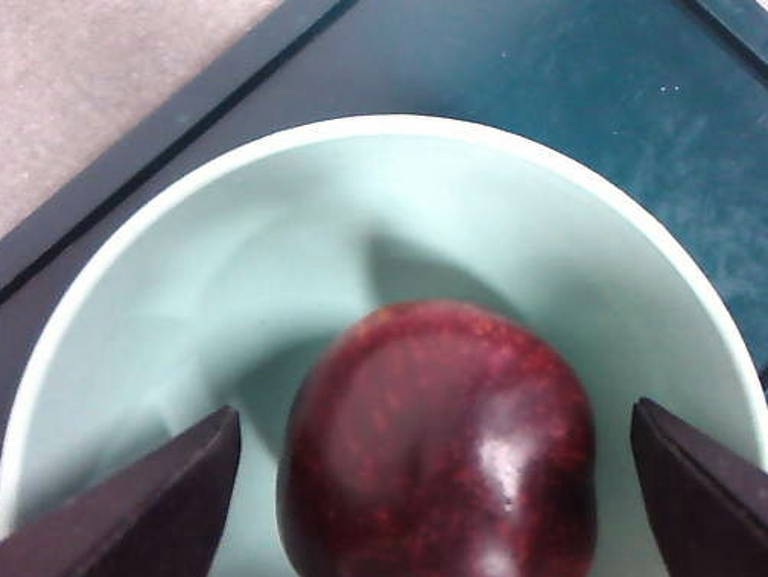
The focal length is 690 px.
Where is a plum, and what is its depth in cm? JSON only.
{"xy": [441, 462], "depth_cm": 10.6}
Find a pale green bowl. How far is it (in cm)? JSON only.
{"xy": [171, 303], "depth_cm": 13.2}
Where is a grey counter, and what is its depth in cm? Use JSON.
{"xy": [79, 14], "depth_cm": 18.3}
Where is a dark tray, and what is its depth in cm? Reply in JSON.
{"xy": [671, 90], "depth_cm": 18.3}
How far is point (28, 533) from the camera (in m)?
0.082
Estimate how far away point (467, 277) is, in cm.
16.1
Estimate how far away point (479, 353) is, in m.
0.115
